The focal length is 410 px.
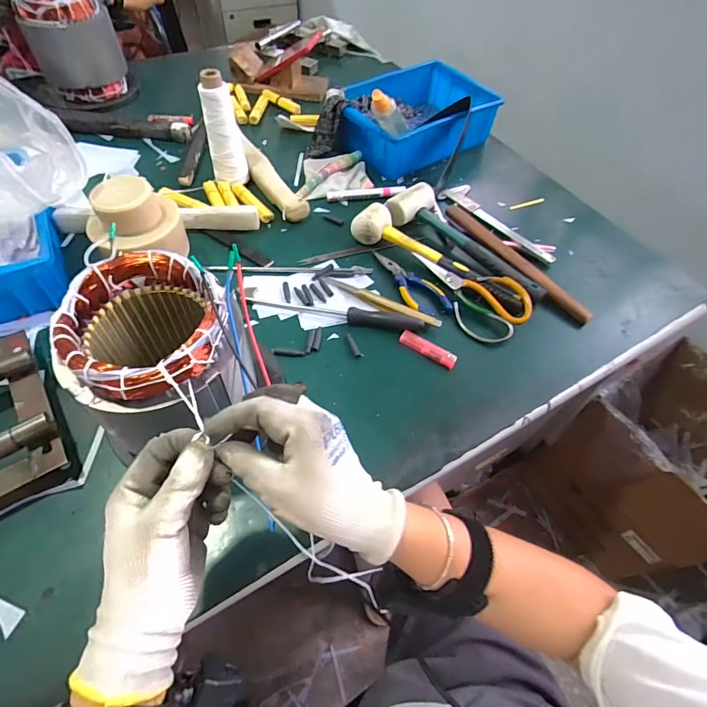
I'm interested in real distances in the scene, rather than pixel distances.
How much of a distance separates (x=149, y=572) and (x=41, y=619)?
22.0 cm

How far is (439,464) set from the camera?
0.470 m

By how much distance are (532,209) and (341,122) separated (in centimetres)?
55.0

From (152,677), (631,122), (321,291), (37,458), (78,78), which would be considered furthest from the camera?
(631,122)

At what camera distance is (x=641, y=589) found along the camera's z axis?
1163mm

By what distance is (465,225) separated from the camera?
0.704 metres

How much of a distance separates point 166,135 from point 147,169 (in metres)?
0.099

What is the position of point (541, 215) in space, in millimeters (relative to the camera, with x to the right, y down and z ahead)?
(460, -337, 1017)

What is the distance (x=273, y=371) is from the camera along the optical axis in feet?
1.686

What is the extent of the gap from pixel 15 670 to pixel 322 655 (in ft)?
2.675

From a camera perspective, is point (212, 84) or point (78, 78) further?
point (78, 78)

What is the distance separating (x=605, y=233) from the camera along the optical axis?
0.831 metres

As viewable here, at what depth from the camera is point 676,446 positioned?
121.9 centimetres

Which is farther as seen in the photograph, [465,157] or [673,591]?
[673,591]

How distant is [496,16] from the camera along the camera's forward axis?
136.4 cm

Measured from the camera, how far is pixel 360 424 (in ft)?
1.633

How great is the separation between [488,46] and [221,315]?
1629mm

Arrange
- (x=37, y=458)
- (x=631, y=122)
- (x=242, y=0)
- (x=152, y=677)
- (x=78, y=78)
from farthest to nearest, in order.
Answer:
(x=242, y=0)
(x=631, y=122)
(x=78, y=78)
(x=37, y=458)
(x=152, y=677)

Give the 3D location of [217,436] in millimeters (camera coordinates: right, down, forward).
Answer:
(-95, 58, 290)

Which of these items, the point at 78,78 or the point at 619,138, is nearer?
the point at 78,78

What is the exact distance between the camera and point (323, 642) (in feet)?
3.283

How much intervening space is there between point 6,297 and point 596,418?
1100 mm

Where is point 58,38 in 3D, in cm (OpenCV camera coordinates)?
(-55.5, -59.2, 78.1)
